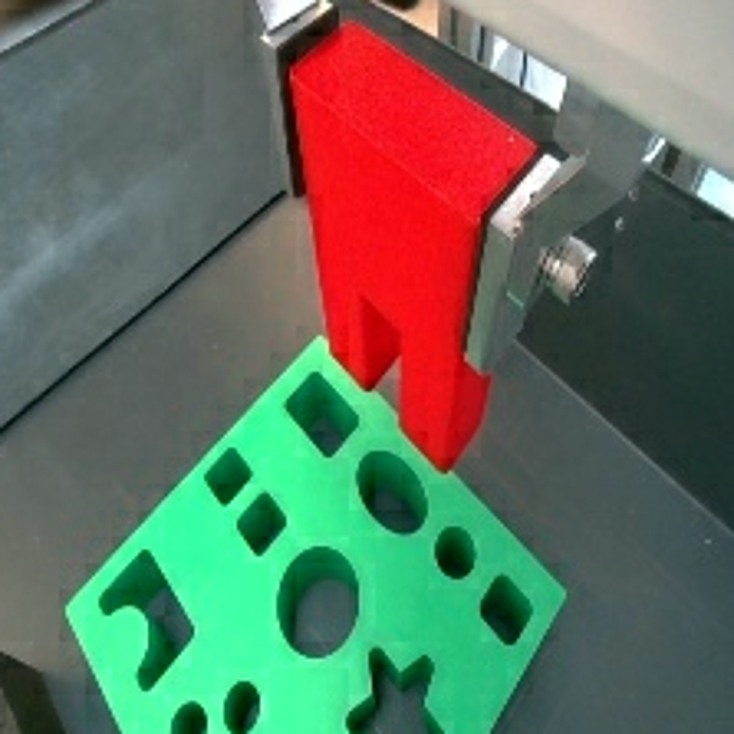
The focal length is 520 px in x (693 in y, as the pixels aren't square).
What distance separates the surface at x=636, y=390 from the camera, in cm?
39.3 centimeters
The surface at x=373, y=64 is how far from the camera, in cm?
13.4 centimeters
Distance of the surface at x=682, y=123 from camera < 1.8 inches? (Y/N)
N
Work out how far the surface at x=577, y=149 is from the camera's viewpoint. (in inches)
3.8 inches
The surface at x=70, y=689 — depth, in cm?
36.2 centimeters
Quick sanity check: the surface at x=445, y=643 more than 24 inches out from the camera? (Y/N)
N
